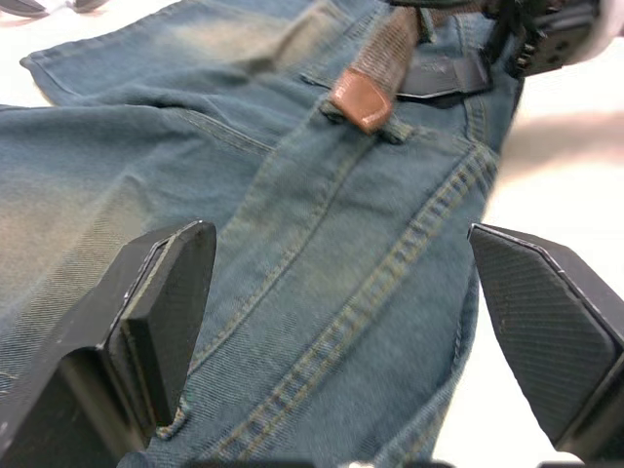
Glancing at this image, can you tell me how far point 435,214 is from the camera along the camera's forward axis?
221 mm

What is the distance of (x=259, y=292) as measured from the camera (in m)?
0.209

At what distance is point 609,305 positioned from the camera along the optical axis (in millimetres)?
64

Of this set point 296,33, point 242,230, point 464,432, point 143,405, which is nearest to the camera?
point 143,405

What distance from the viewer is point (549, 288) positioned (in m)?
0.073

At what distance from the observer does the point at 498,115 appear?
10.57 inches

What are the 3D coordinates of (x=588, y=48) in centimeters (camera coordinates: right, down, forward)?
(16.2, -10.9, 22.3)

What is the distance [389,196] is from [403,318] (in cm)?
7.8

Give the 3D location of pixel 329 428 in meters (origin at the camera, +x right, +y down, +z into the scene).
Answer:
(0.007, 0.082, 0.161)

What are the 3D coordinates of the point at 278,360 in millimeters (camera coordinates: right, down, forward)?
(-16, 60, 182)

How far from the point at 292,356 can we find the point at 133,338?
0.128m

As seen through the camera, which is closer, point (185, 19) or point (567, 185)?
point (567, 185)

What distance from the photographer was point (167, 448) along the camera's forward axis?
0.162 meters

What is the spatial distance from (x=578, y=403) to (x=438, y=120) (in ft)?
0.777

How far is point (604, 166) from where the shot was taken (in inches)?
9.94

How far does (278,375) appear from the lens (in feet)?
0.581

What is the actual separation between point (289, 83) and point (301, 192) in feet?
0.401

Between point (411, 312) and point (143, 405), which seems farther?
point (411, 312)

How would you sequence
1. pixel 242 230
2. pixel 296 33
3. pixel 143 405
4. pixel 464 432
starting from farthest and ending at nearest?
pixel 296 33 → pixel 242 230 → pixel 464 432 → pixel 143 405

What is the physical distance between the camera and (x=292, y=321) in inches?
7.72

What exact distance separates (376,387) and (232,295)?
89mm

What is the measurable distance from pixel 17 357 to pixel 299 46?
0.307m
